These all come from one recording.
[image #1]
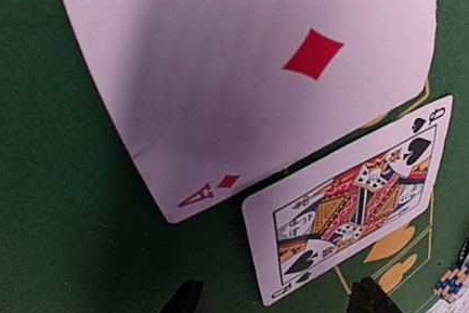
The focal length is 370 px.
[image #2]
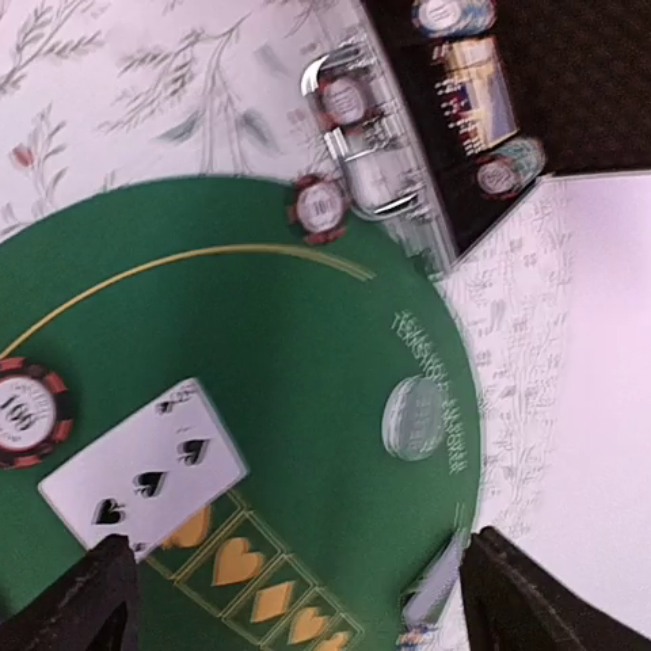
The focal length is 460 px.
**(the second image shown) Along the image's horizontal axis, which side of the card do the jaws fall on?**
Right.

